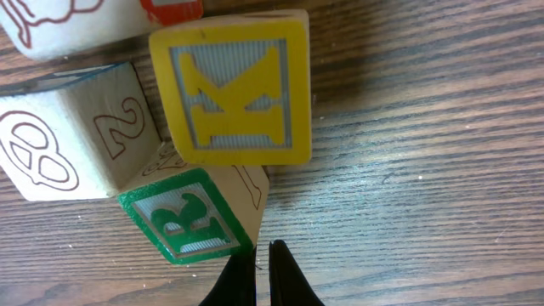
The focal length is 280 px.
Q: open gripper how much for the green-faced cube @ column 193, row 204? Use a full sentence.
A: Measured across, the green-faced cube @ column 193, row 204 comes to 1.5 inches.
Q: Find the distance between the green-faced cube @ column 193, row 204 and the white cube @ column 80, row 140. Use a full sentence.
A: A straight line from the green-faced cube @ column 193, row 204 to the white cube @ column 80, row 140 would be 1.2 inches long.
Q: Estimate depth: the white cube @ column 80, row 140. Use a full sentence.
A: Looking through the camera, the white cube @ column 80, row 140 is about 2.6 inches away.
